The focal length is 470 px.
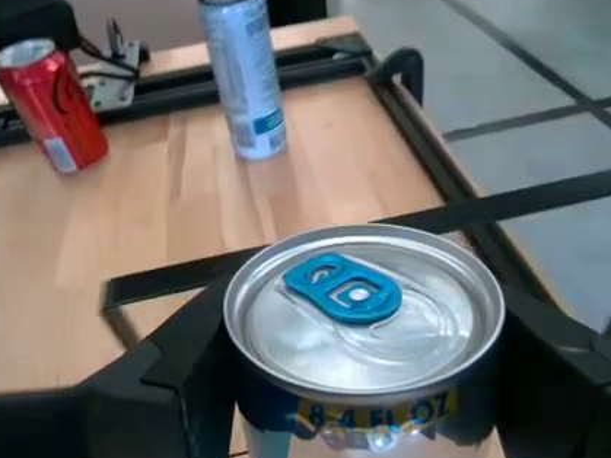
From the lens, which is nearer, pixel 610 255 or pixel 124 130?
pixel 124 130

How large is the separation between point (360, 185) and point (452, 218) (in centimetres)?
28.8

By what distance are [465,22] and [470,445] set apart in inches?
116.74

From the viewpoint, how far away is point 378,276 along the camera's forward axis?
9.3cm

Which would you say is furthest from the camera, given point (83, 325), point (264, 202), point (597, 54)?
point (597, 54)

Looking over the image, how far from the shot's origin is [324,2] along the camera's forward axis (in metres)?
2.704

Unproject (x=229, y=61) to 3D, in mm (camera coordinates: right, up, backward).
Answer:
(-64, 141, -399)

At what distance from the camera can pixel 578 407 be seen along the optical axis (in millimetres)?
65

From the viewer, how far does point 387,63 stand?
522 millimetres

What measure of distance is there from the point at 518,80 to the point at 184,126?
2.022 meters

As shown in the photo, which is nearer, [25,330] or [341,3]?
[25,330]

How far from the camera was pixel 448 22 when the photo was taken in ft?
8.762

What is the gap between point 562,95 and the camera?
2.018m

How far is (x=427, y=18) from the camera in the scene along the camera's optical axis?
272.8 centimetres

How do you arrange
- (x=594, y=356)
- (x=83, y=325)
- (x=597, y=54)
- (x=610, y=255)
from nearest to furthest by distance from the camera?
1. (x=594, y=356)
2. (x=83, y=325)
3. (x=610, y=255)
4. (x=597, y=54)

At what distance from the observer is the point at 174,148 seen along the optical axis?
512 millimetres

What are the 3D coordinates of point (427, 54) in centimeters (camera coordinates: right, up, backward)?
(62.3, 88.6, -239.8)

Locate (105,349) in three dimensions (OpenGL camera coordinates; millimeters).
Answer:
(-141, -85, -335)

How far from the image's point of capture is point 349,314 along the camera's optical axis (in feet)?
0.279

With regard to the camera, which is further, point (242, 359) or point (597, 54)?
point (597, 54)

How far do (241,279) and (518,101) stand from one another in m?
2.209

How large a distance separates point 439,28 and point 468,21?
19.6 centimetres

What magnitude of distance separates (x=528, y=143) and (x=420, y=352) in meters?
1.948
